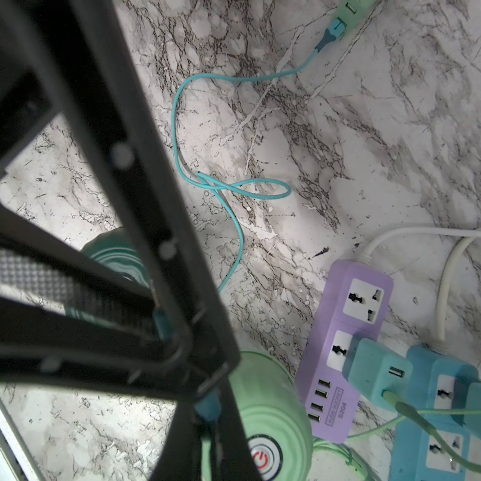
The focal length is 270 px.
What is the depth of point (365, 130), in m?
0.302
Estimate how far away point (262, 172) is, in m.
0.295
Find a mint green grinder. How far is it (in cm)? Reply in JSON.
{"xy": [273, 415], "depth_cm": 17.2}
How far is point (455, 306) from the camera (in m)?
0.297
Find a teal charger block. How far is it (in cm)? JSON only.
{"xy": [380, 369], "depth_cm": 21.3}
